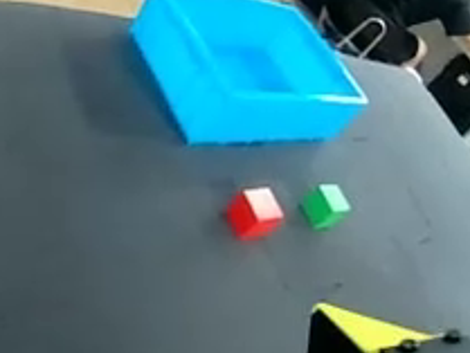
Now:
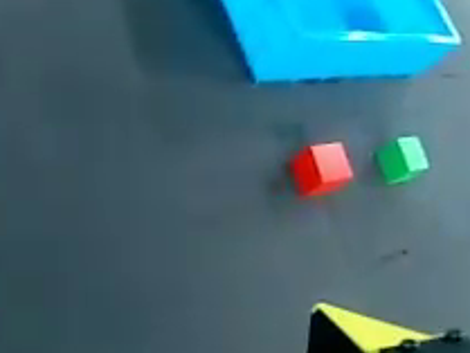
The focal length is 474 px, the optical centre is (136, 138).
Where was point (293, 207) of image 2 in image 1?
[232, 247]
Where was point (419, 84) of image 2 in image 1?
[333, 146]
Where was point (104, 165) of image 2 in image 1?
[59, 208]
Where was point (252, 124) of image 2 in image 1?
[188, 178]
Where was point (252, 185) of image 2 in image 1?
[194, 229]
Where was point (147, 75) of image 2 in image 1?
[92, 134]
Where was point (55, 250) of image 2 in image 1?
[19, 283]
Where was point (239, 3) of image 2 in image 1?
[170, 75]
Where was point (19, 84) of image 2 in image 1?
out of view
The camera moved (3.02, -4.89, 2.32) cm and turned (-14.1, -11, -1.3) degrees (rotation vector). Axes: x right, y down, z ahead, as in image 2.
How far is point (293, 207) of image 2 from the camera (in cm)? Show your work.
Match in image 1: (232, 247)
Lens distortion: too large to triangulate
Depth by eye ≈ 32.3 cm
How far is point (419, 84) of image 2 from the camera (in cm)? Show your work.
Match in image 1: (333, 146)
Lens distortion: too large to triangulate
Depth by eye ≈ 43.4 cm
